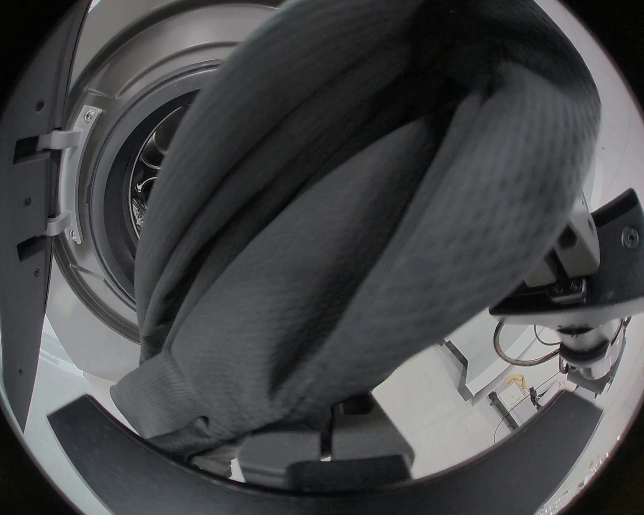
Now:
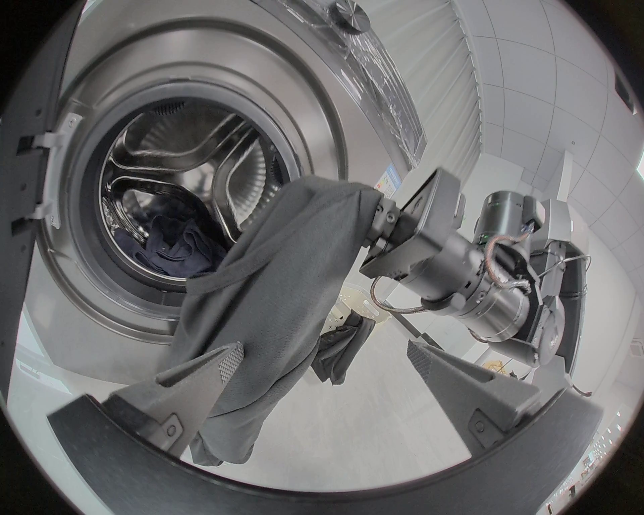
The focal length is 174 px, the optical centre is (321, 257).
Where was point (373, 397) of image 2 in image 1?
[398, 406]
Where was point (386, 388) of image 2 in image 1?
[411, 397]
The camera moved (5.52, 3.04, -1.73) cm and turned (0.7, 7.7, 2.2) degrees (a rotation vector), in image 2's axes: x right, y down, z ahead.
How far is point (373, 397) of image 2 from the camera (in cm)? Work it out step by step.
Same point in image 1: (398, 406)
Lens distortion: too large to triangulate
Depth by eye ≈ 69.6 cm
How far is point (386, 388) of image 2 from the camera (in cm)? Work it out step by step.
Same point in image 1: (411, 397)
Lens distortion: too large to triangulate
Depth by eye ≈ 80.5 cm
